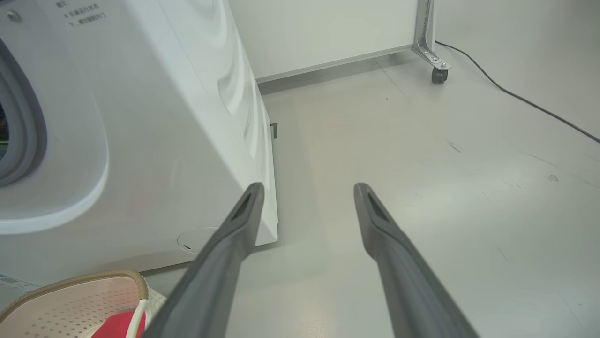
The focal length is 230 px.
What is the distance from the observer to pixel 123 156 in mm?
250

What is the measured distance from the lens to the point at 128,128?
22.8cm

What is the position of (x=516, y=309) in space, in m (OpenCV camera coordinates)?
(0.322, 0.187, 0.326)

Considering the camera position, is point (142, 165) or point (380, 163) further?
point (380, 163)

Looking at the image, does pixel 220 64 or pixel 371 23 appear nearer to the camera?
pixel 220 64

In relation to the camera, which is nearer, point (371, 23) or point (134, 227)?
point (134, 227)

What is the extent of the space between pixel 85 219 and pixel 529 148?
85.9 centimetres

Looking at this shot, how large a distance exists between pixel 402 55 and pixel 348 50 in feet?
0.953

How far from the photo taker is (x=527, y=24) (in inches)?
35.37

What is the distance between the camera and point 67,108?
0.219 metres

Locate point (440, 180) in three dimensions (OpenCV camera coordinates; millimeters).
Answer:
(307, -10, 502)

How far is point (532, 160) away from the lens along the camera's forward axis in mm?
487

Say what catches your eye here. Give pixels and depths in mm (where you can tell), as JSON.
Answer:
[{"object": "black cable", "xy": [538, 107]}, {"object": "washing machine", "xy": [164, 141], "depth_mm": 245}, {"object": "basket", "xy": [94, 277], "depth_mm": 338}]

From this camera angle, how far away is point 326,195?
533mm

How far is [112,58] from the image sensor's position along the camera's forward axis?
18.3 cm

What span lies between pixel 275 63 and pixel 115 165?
25.40 inches

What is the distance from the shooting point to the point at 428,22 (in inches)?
28.76

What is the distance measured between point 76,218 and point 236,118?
26.5cm
